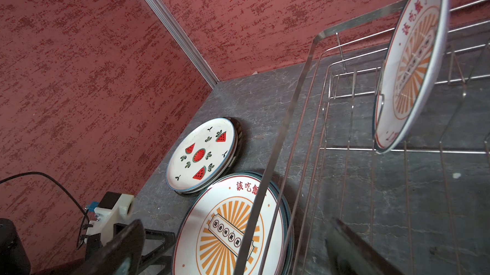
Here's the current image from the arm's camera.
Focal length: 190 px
[request] In gripper terms, how much left/right and up/down until the tool tip points at the white sunburst plate seen at (x=415, y=53)? Give it in centimetres. Answer in JSON. Count right and down as positive.
[reply] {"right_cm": 18.6, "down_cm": -6.4}
[request] Distance the end effector must still advance to draw even with the dish rack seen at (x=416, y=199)? Give it in centimetres. Answer in JSON.
[reply] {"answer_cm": 9.0}
[request] Does the dish rack lie on the left-hand or right-hand side of the gripper? Answer in JSON.
[reply] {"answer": "right"}
[request] What's the distance from my viewpoint to the white sunburst plate seen at (x=415, y=53)? Give it in centimetres. Answer in JSON.
[reply] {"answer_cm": 18.6}
